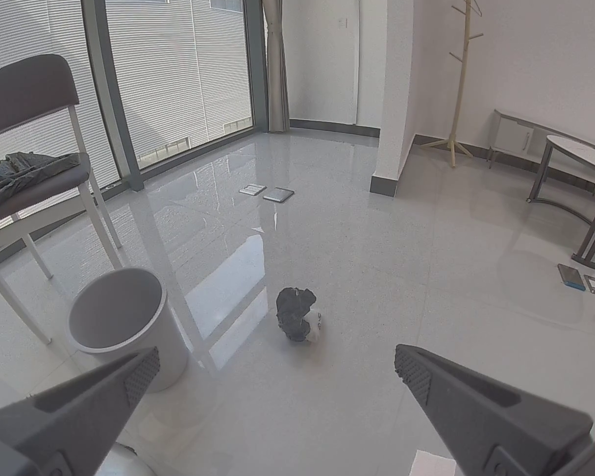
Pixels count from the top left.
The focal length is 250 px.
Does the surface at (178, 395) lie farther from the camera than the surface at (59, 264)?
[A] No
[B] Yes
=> [A]
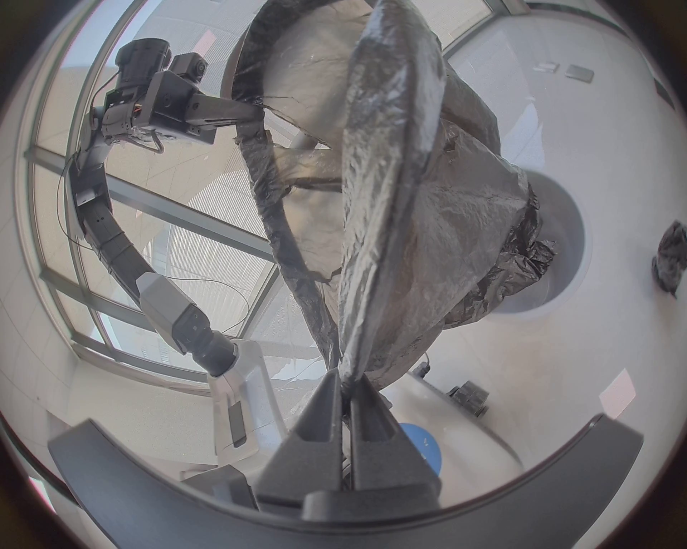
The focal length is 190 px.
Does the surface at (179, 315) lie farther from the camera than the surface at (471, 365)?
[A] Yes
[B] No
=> [B]
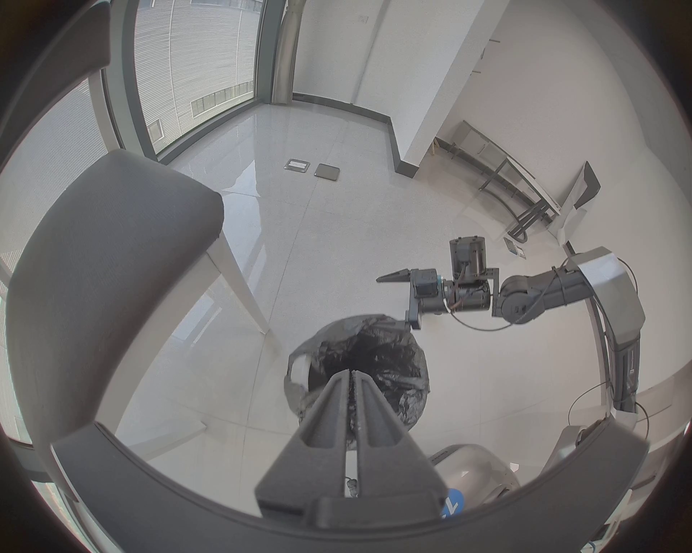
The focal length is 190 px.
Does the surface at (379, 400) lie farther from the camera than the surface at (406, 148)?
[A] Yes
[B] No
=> [B]
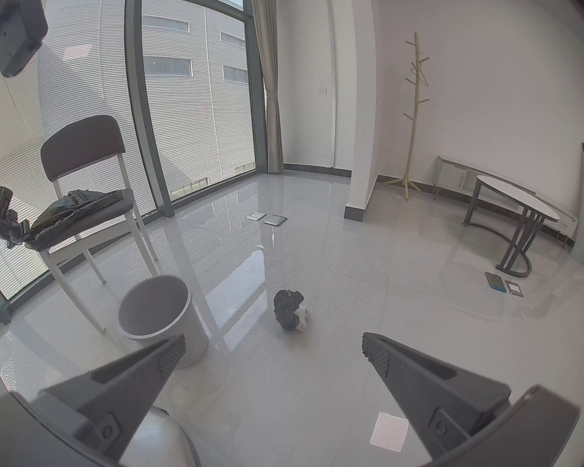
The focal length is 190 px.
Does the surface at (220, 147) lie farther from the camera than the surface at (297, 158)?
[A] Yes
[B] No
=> [B]
